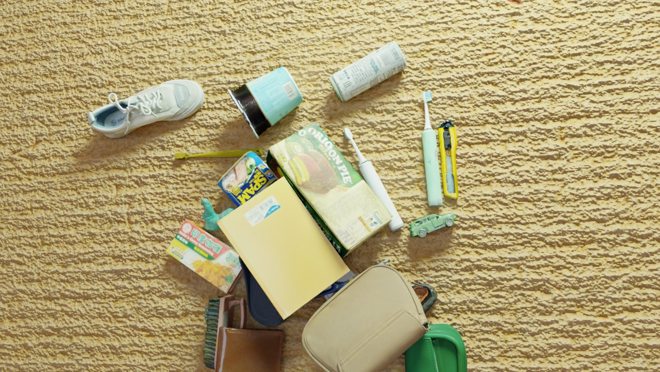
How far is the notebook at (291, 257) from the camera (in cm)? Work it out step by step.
Edge pixels: (250, 199), (316, 295)
Physical size across the view ≈ 20.5 cm
Size in the image = √((316 - 250)² + (295 - 199)²) = 116 px
Focal length ≈ 470 px
Depth = focal length · physical size / size in the image = 470 · 20.5 / 116 = 83.1 cm
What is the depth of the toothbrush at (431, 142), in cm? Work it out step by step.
Edge pixels: (424, 91), (436, 207)
Physical size across the view ≈ 22.0 cm
Size in the image = √((436 - 424)² + (207 - 91)²) = 117 px
Depth = focal length · physical size / size in the image = 470 · 22.0 / 117 = 88.4 cm
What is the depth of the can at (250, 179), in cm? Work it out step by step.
Edge pixels: (226, 194), (265, 162)
Physical size across the view ≈ 10.0 cm
Size in the image = √((265 - 226)² + (194 - 162)²) = 50 px
Depth = focal length · physical size / size in the image = 470 · 10.0 / 50 = 94.0 cm
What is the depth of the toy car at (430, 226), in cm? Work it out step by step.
Edge pixels: (410, 233), (456, 215)
Physical size across the view ≈ 9.1 cm
Size in the image = √((456 - 410)² + (233 - 215)²) = 49 px
Depth = focal length · physical size / size in the image = 470 · 9.1 / 49 = 87.3 cm
